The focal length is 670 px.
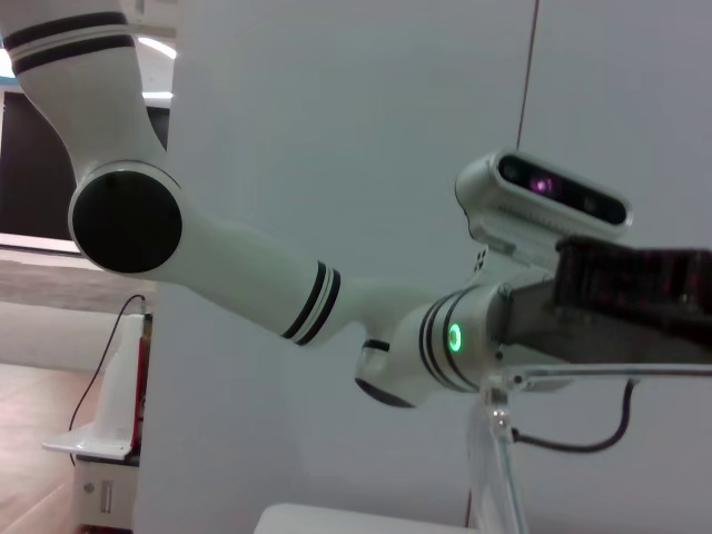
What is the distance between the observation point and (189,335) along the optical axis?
782 millimetres

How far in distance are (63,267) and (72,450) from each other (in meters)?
4.47

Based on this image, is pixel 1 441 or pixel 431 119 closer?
pixel 431 119

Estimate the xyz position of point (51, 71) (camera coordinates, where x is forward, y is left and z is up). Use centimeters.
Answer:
(36.8, 16.8, 10.7)

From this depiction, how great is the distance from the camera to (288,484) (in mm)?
780

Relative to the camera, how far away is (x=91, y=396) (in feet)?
11.29

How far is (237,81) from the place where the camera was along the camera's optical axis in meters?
0.76

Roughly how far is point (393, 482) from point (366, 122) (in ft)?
1.34

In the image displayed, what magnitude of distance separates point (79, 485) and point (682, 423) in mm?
1891

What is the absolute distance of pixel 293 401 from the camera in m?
0.77

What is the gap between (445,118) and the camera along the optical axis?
0.75 m

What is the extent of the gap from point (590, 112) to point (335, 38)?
29.1 centimetres

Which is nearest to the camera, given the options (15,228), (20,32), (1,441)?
(20,32)

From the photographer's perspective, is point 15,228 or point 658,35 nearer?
point 658,35

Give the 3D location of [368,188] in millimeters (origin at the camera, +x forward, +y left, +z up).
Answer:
(754, -6, 90)

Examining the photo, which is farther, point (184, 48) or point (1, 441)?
point (1, 441)

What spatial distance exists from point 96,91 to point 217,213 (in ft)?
1.29

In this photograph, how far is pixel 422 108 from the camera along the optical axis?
74.9 cm

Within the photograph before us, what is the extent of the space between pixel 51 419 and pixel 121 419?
1.08 meters

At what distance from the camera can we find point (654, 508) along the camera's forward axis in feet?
2.48

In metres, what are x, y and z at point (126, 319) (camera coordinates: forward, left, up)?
(2.148, 0.751, -0.162)

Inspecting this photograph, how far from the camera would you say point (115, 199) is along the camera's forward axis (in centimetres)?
37.0

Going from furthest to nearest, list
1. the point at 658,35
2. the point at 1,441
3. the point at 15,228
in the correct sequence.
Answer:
the point at 15,228, the point at 1,441, the point at 658,35
